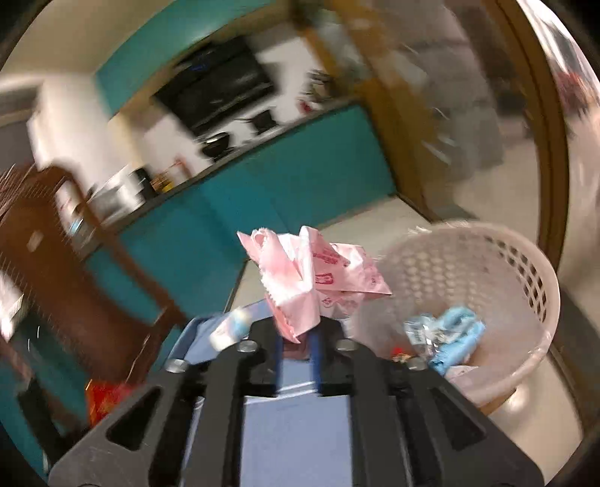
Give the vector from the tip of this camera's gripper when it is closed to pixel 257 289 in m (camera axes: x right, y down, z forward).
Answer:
(-0.246, 0.252, 1.279)

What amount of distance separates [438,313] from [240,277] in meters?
1.421

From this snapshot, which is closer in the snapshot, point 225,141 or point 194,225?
point 194,225

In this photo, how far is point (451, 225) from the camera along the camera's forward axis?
0.311 meters

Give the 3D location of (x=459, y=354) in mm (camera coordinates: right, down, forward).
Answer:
(269, 186, 279)

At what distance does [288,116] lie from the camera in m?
1.771

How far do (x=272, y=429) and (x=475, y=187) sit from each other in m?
0.849

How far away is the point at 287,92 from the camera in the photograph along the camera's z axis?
1.679 m

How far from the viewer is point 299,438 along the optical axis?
0.197m

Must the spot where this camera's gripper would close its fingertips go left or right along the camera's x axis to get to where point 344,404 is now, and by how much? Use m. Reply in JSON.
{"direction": "right", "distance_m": 0.054}

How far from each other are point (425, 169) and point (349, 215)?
0.767 m

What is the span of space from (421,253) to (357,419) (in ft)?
1.165

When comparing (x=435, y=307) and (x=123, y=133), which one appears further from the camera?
(x=123, y=133)

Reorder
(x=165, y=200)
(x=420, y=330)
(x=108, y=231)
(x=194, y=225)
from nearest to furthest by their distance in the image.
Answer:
(x=420, y=330) < (x=108, y=231) < (x=165, y=200) < (x=194, y=225)

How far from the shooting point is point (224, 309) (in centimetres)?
128.4

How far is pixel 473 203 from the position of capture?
25.39 inches

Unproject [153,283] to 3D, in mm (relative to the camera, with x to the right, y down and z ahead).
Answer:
(-339, 96, 463)

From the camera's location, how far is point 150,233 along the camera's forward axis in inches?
37.20

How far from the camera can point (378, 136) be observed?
1.393 meters

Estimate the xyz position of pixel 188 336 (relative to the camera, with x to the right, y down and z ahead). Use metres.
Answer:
(-0.256, 0.220, 0.466)

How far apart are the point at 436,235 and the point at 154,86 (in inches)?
88.09

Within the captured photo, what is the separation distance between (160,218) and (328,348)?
1.219 m

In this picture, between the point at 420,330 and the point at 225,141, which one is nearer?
the point at 420,330

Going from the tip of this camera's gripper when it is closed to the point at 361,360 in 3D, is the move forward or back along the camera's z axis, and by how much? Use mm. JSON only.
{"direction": "back", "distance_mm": 61}

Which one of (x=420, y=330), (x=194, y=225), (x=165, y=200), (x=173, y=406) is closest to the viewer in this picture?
(x=173, y=406)

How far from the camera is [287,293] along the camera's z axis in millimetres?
98

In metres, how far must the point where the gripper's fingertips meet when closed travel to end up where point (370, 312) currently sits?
0.198
